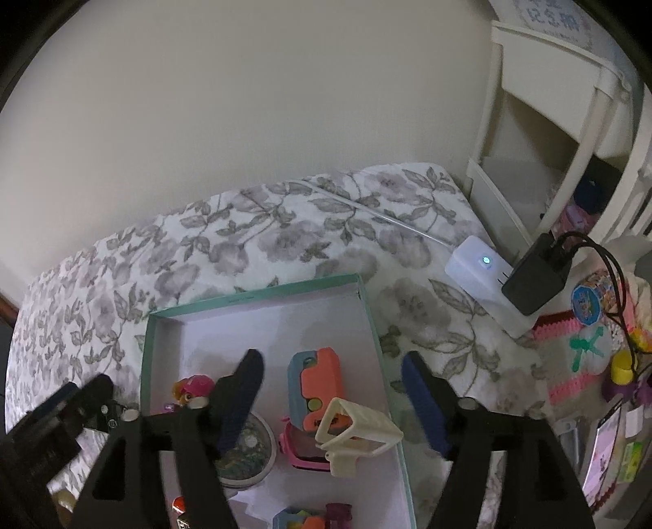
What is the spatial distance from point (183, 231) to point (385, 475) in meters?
0.39

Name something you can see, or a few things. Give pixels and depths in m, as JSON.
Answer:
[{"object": "teal-rimmed box", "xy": [261, 294], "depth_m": 0.227}]

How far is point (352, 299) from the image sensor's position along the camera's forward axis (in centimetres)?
23.9

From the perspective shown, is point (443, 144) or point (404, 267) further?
point (443, 144)

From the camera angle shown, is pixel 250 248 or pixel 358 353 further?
pixel 250 248

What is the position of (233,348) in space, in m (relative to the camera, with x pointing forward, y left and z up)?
(0.224, 0.093, -0.060)

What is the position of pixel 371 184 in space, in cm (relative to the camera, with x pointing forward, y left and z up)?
(33.2, -5.9, 14.5)

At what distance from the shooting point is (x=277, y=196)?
1.099 feet

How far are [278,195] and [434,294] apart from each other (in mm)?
245

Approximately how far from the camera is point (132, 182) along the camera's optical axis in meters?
0.30

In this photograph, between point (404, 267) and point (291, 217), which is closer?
point (404, 267)

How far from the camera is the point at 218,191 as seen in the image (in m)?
0.36

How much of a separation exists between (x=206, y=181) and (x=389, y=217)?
0.29 metres

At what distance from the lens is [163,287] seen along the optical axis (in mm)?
272

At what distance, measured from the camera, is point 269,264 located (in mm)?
274

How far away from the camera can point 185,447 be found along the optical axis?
50 millimetres

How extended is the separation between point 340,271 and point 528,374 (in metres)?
0.23

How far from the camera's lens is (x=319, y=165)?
0.35 meters
